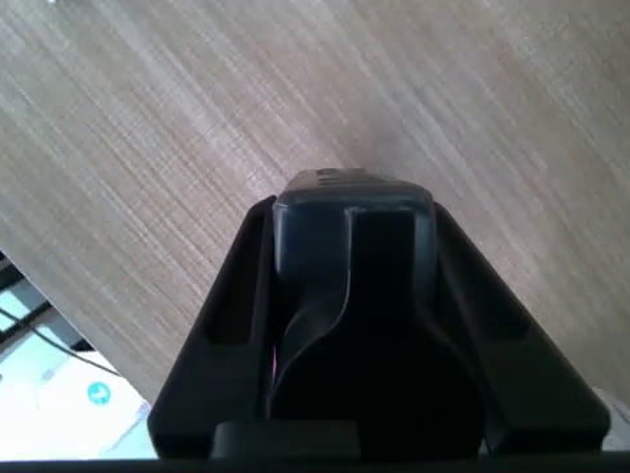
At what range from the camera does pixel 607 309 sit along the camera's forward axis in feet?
0.67

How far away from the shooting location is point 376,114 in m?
0.19

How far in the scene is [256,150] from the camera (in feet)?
0.65

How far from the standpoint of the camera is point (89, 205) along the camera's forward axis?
20.4 centimetres

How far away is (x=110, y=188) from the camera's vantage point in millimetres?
203

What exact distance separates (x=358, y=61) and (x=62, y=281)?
179 mm

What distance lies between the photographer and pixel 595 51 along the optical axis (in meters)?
0.19

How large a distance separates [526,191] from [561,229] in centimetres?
2.4

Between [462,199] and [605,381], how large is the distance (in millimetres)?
114

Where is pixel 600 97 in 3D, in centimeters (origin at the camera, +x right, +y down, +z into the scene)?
(12.7, -6.2, 19.0)

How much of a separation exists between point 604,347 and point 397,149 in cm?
13.8

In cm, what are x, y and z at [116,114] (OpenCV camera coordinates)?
(-9.3, -5.7, 19.8)

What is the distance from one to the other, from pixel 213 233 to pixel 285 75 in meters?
0.08

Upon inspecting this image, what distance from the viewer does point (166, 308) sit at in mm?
210

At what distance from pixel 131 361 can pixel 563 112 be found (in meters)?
0.24

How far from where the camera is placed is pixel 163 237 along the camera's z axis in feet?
0.67

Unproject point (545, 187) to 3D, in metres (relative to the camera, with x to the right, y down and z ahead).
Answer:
(0.105, -0.023, 0.196)

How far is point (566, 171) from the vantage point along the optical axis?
195 millimetres
